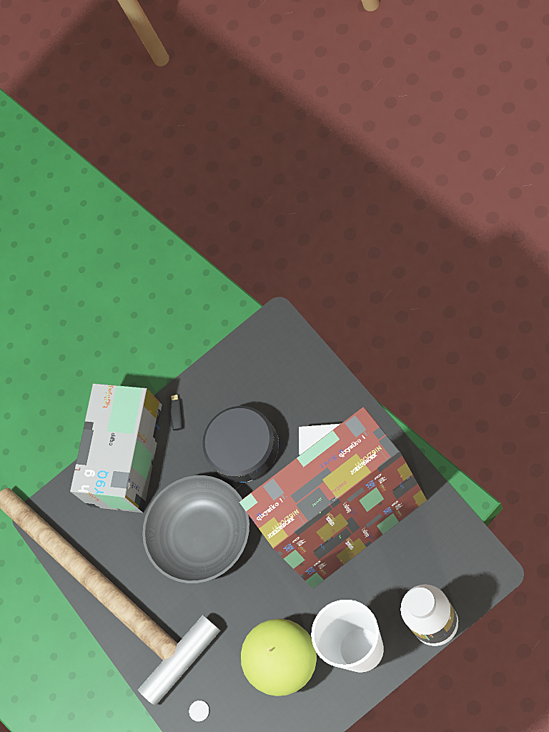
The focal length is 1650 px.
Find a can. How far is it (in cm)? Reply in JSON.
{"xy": [240, 444], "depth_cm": 189.4}
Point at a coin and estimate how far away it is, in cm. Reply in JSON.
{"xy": [199, 710], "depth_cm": 183.4}
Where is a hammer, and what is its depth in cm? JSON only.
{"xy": [116, 602], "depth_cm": 187.4}
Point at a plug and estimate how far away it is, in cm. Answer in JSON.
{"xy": [176, 413], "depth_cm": 195.6}
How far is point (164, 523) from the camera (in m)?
1.910
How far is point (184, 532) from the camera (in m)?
1.907
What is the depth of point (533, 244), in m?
2.618
